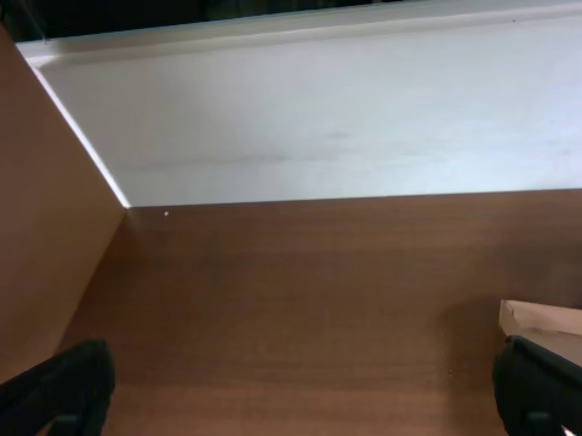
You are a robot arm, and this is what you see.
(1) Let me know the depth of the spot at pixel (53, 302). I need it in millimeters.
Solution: I'd say 737 mm.
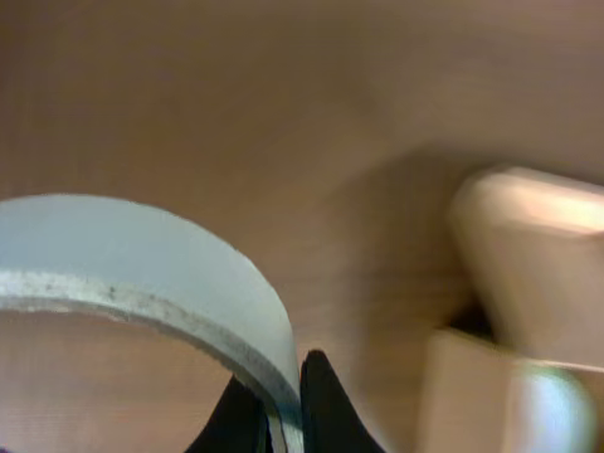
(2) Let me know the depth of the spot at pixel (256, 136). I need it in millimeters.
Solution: I'd say 317 mm.
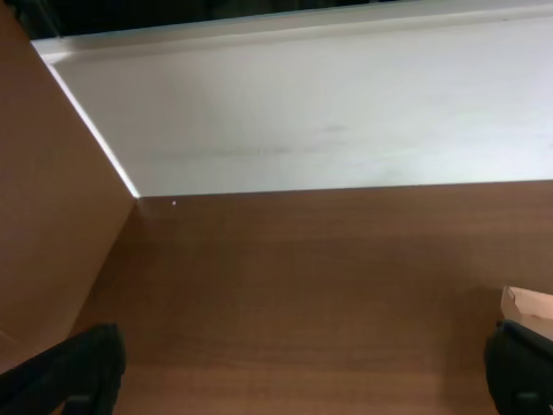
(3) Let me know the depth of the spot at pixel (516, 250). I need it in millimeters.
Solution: I'd say 681 mm.
